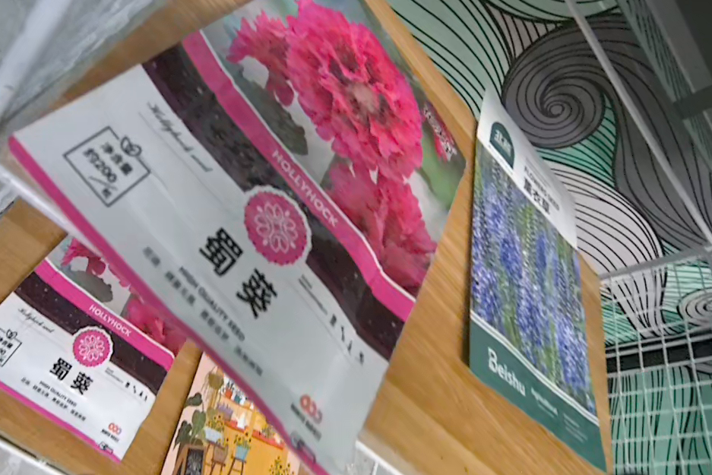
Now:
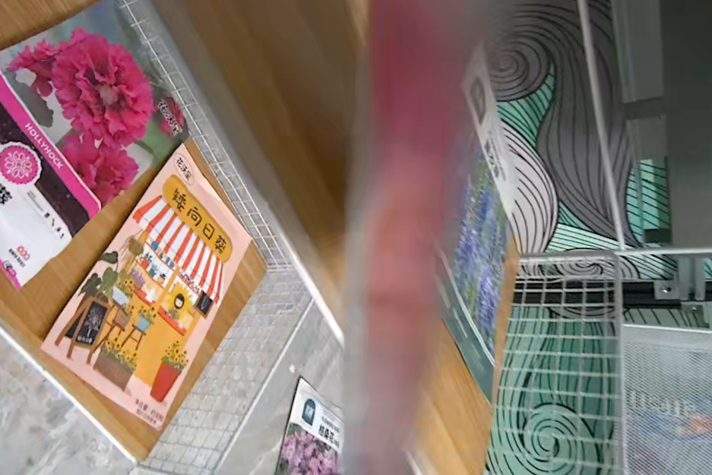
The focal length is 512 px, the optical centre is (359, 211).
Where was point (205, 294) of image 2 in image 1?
hidden
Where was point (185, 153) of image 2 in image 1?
hidden
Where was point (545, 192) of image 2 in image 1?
[638, 231]
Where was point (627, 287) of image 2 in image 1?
out of view
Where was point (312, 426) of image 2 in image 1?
out of view
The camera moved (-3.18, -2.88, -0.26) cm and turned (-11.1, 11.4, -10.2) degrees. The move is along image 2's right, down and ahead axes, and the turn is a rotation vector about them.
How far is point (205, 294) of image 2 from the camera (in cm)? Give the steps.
Same point in image 1: hidden, so can't triangulate
Depth by eye ≈ 43.8 cm
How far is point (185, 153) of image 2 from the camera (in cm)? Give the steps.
Same point in image 1: hidden, so can't triangulate
Depth by eye ≈ 43.6 cm
